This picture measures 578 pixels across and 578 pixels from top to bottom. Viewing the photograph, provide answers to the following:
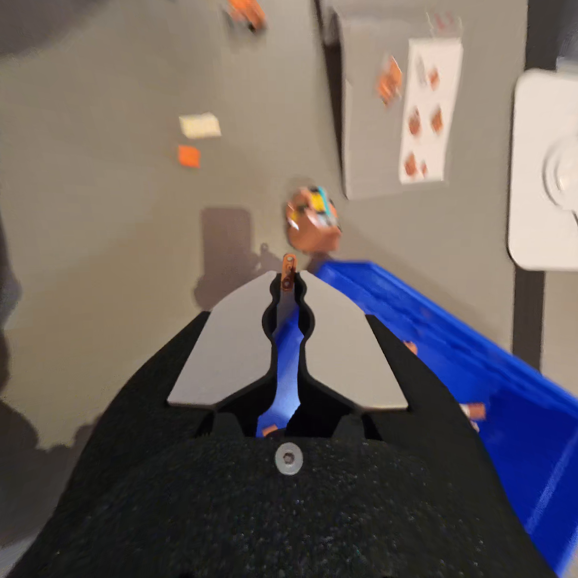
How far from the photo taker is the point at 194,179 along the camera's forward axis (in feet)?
0.793

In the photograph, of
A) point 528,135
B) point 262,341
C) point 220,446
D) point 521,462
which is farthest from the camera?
point 528,135

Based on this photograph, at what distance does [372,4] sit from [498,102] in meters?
0.182

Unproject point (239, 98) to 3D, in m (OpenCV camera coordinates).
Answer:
(-0.050, -0.192, 0.244)

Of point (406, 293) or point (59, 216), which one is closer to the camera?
point (406, 293)

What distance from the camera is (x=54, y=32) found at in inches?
8.50

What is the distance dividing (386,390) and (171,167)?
0.873 ft

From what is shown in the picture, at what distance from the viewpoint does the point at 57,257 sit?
0.227m

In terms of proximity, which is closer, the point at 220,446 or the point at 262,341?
the point at 220,446

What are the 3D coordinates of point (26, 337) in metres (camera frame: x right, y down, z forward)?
(-0.245, 0.045, 0.226)

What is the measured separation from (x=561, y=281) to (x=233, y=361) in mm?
443

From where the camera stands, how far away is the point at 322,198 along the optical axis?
227 millimetres

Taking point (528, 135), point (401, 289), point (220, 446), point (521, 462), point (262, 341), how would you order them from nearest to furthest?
point (220, 446) → point (262, 341) → point (401, 289) → point (521, 462) → point (528, 135)

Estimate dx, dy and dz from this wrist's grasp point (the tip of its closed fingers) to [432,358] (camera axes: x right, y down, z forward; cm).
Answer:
(17.2, 9.1, 14.5)

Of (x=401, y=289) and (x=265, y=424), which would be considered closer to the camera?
(x=401, y=289)

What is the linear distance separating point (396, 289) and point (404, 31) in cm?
24.2

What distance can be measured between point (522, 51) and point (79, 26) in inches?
18.64

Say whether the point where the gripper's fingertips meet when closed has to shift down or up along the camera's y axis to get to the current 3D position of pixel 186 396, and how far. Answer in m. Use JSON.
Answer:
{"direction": "down", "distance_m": 0.037}

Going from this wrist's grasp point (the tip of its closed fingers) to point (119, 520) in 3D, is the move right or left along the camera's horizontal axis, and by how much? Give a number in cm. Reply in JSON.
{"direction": "left", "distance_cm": 2.9}

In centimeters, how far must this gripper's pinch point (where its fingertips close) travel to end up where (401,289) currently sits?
8.5

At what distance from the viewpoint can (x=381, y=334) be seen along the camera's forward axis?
8.7 cm

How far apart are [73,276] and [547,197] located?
53.9 centimetres

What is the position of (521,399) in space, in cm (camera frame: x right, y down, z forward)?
(26.7, 12.7, 27.9)

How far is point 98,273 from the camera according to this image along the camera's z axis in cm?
23.3

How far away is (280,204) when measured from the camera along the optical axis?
256mm

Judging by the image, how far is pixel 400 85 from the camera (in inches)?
9.20

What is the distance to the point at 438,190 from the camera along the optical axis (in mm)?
282
